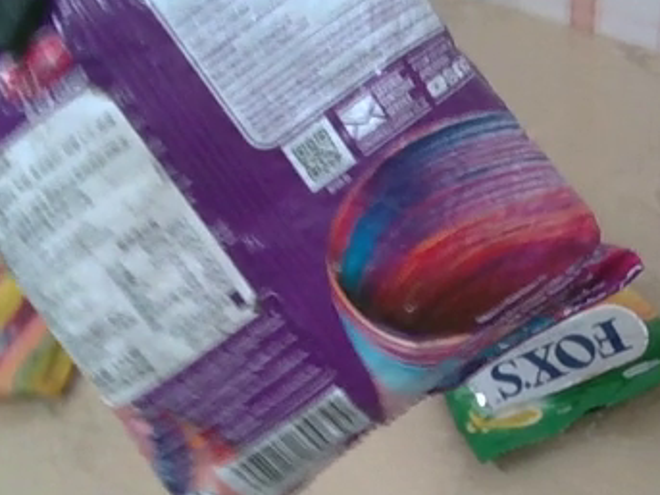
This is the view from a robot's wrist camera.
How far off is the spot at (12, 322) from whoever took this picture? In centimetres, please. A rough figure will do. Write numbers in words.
Forty-nine centimetres.
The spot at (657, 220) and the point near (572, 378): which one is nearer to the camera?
The point near (572, 378).
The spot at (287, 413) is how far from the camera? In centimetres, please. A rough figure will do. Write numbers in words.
Seventeen centimetres.
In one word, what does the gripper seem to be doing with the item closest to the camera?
Holding
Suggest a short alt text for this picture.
Colourful snack packets above a tan surface
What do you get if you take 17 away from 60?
It's 43
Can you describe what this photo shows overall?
A purple packet with white text panels, a barcode and a colourful swirled design fills much of the view, seen at a tilt and slightly blurred. Behind it on a pale tan surface is a green packet with an upside-down FOX'S label. Part of another colourful item shows at the left edge.
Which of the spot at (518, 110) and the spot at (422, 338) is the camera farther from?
The spot at (518, 110).
